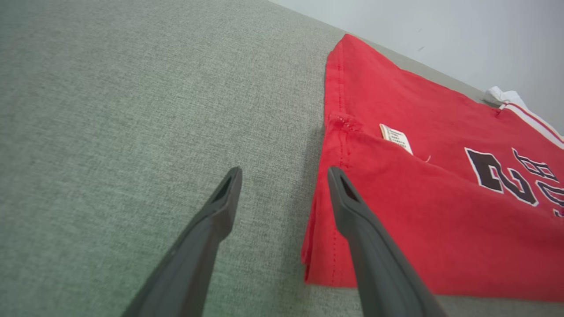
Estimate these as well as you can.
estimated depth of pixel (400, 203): 132 mm
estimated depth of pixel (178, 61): 155 mm
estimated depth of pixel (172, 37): 170 mm
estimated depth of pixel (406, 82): 225 mm
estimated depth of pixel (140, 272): 90 mm
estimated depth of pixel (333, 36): 277 mm
